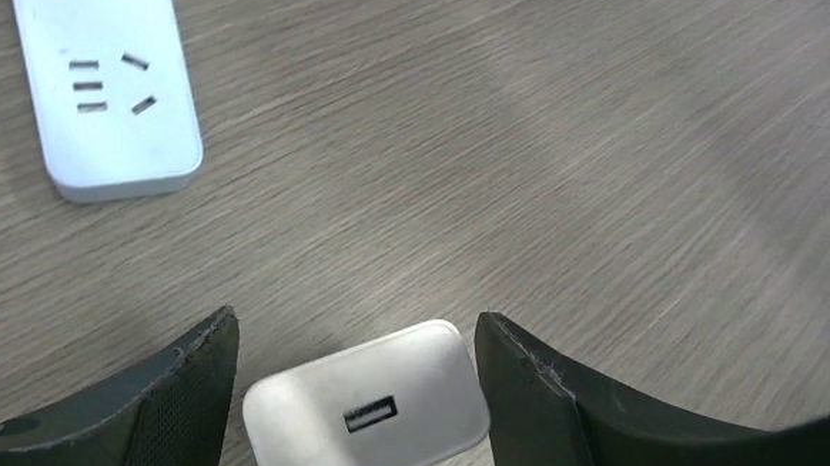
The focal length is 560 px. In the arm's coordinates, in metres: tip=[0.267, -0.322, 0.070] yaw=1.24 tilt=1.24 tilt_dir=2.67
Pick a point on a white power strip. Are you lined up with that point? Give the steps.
White power strip: at (111, 97)
Going straight down, the gripper lands at: (306, 356)
Gap right in the image ≈ -0.071 m
Gap up in the image ≈ 0.069 m
Image right, in the arm's axes = (cos(yaw), sin(yaw)) = (cos(1.24), sin(1.24)) = (0.325, 0.946)
Image up, in the arm's axes = (-sin(yaw), cos(yaw)) = (-0.946, 0.325)
Move = gap right × image right + gap up × image up = -0.071 × (0.325, 0.946) + 0.069 × (-0.946, 0.325) = (-0.088, -0.045) m
Goal = tip + move = (0.267, -0.322) + (-0.088, -0.045) = (0.179, -0.367) m
Length of the move = √((-0.088)² + (-0.045)²) = 0.099 m
Lined up (within 0.02 m)? 0.099 ≥ 0.02, so no
